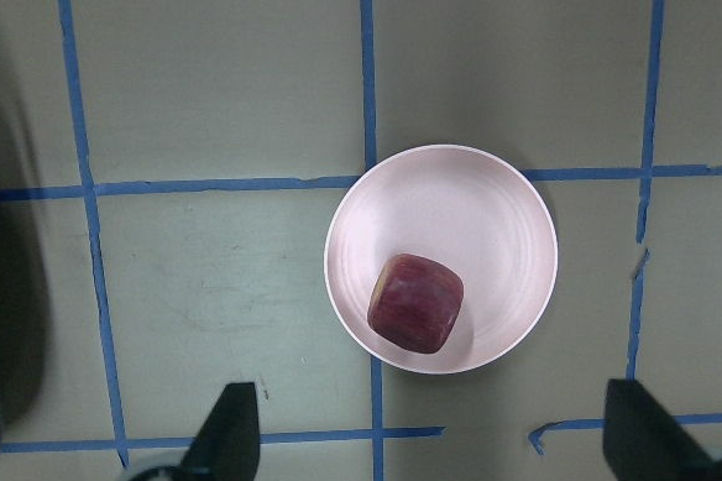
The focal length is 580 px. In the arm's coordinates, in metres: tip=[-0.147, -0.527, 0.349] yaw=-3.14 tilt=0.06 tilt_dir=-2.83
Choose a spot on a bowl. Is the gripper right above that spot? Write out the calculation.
Bowl: pixel (450, 204)
Where the gripper would land: (388, 224)
Offset right in the image ≈ 0.054 m
Offset up in the image ≈ 0.016 m
Image right, in the arm's axes = (cos(yaw), sin(yaw)) = (cos(-3.14), sin(-3.14)) = (-1.000, -0.002)
Image up, in the arm's axes = (-sin(yaw), cos(yaw)) = (0.002, -1.000)
Move = offset right × image right + offset up × image up = 0.054 × (-1.000, -0.002) + 0.016 × (0.002, -1.000) = (-0.054, -0.016) m
New position = tip + move = (-0.147, -0.527) + (-0.054, -0.016) = (-0.201, -0.543) m
Distance to move = √((-0.054)² + (-0.016)²) = 0.056 m
Lined up (within 0.02 m)? 0.056 ≥ 0.02, so no
